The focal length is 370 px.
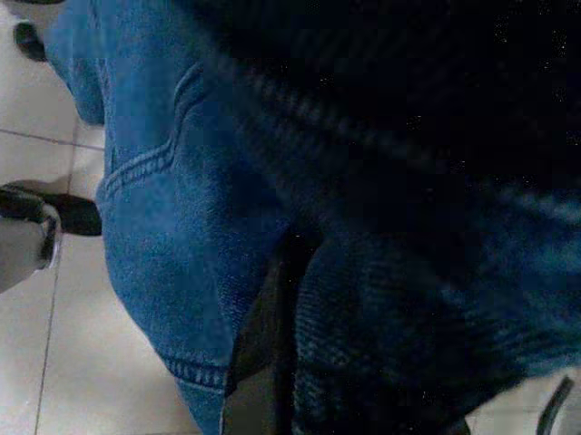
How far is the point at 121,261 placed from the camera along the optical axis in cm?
13.9

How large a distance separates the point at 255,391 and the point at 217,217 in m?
0.048

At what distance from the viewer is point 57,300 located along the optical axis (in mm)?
609

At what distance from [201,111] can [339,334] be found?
0.222ft

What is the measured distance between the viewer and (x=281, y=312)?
64 mm

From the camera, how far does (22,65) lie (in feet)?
1.857

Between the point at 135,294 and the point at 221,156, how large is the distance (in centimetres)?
6.9

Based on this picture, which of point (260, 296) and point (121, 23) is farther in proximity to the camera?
point (121, 23)

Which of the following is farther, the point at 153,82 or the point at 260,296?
the point at 153,82

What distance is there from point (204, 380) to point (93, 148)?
599mm

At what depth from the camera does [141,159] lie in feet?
0.418

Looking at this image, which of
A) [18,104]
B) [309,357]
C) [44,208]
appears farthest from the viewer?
[18,104]

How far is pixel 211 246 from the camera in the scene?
0.098m

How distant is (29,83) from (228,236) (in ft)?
2.140

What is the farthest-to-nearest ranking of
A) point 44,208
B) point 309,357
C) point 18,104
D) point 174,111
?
point 18,104, point 44,208, point 174,111, point 309,357

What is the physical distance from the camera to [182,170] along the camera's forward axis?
106mm

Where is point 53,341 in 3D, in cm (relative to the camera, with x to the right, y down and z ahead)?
(-39.2, 21.2, 61.3)

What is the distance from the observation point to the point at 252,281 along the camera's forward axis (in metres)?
0.095

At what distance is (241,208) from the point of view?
0.303 feet

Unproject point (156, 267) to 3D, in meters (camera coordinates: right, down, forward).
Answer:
(-0.044, 0.018, 0.124)

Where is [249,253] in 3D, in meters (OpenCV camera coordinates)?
(-0.010, 0.010, 0.095)

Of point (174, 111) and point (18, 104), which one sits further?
point (18, 104)

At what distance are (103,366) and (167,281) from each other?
633 millimetres
